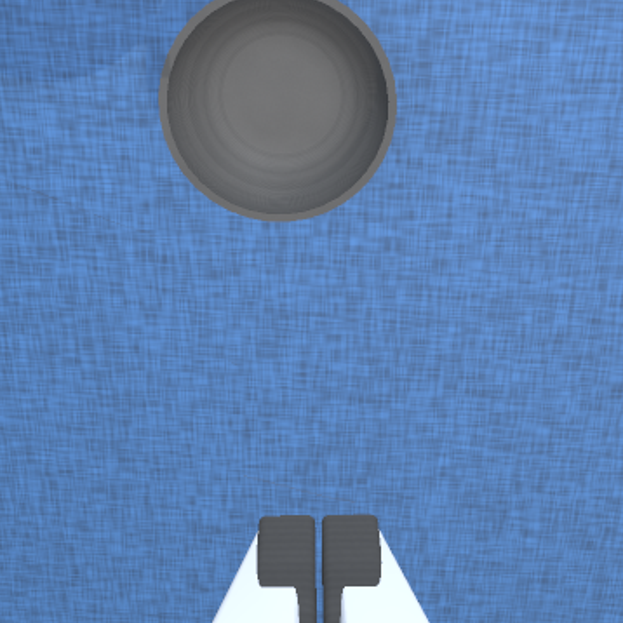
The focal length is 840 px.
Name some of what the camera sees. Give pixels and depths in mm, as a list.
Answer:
- bowl (277, 101): 318 mm

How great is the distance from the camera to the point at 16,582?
1.388 feet

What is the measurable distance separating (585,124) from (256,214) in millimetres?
133

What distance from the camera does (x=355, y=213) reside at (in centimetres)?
34.0

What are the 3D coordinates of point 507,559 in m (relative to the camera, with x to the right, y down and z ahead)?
(0.094, 0.118, 0.408)

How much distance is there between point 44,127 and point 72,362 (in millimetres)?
105

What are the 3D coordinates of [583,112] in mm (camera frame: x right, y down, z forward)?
(106, -77, 320)

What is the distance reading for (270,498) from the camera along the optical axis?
39.8 cm

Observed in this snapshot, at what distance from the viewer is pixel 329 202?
0.307 meters

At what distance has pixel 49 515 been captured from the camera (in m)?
0.406

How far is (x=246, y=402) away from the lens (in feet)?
1.239

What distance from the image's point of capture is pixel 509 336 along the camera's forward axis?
0.360 meters

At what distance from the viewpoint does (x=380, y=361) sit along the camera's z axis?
36.7 centimetres
